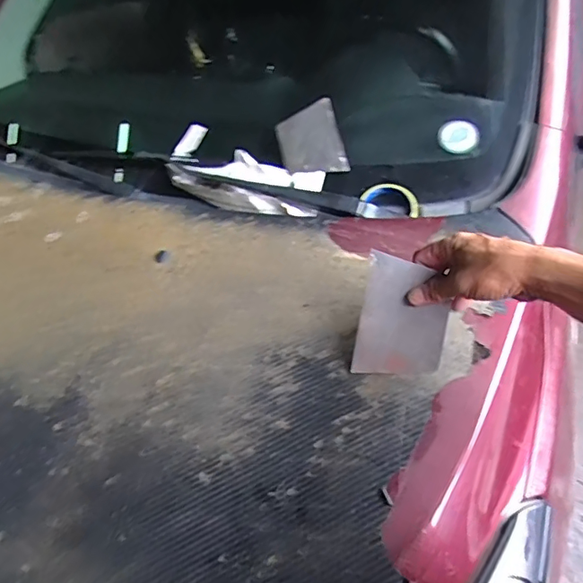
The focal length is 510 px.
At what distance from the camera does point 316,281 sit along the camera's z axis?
2.306 ft

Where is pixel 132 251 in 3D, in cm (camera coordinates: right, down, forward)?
(-24.1, -6.0, 77.5)

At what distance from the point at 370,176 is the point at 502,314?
0.331 m

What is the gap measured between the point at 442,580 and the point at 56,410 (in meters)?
0.469

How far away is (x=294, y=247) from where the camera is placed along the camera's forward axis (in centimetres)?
73.8

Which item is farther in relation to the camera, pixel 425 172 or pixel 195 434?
pixel 425 172

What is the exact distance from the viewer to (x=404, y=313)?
58.8 centimetres

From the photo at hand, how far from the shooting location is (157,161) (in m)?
0.922

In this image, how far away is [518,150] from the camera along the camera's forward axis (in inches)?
32.26

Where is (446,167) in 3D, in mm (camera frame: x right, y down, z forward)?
(249, -200, 825)

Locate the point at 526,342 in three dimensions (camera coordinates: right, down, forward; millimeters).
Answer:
(293, 63, 639)

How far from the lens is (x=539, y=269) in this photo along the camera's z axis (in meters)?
0.466

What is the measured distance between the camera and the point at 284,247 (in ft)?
2.429

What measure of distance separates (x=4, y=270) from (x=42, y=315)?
0.469 feet

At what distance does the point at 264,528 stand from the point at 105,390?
0.258 meters

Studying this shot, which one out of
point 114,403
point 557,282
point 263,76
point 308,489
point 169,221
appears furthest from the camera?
point 263,76

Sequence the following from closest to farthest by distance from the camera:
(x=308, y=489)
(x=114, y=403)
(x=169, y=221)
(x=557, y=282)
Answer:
(x=557, y=282), (x=308, y=489), (x=114, y=403), (x=169, y=221)

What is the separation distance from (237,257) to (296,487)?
1.098 feet

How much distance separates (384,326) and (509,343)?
5.63 inches

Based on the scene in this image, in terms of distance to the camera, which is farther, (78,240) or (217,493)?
(78,240)

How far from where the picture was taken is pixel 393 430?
560mm

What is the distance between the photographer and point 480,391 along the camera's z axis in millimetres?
585

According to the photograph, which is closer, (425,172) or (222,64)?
(425,172)
